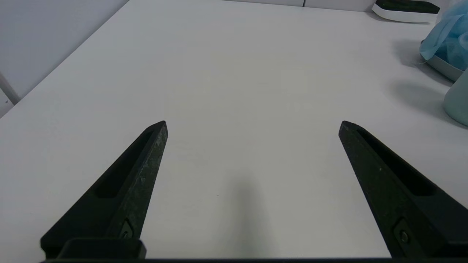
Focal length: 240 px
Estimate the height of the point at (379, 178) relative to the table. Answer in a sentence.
Its height is 10.2 centimetres.
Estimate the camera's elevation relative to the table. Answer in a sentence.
It's 17.4 centimetres up.
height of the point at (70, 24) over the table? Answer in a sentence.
It's 3.1 centimetres up.
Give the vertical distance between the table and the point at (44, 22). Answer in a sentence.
Its height is 5.0 centimetres.
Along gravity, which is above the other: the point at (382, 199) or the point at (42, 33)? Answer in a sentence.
The point at (382, 199) is higher.
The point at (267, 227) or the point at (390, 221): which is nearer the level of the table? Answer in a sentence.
It's the point at (267, 227).
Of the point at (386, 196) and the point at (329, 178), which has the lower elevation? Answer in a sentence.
It's the point at (329, 178).
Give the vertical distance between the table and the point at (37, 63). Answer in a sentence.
It's 1.8 centimetres up.
